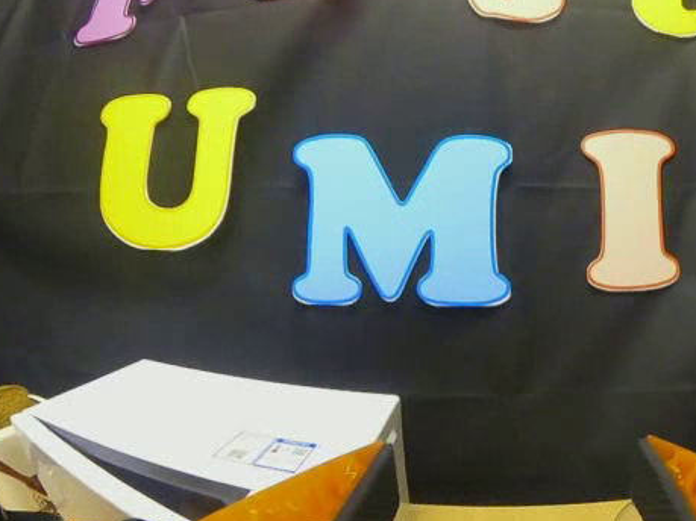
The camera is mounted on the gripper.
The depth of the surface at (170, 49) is 82.7 centimeters.
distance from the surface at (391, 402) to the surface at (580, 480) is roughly 43.0 centimeters
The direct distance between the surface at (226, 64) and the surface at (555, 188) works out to 63.4 centimeters.
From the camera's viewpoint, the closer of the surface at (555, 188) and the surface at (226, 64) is the surface at (555, 188).
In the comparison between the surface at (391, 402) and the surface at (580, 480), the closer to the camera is the surface at (391, 402).
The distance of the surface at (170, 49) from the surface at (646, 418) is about 116.2 centimeters.
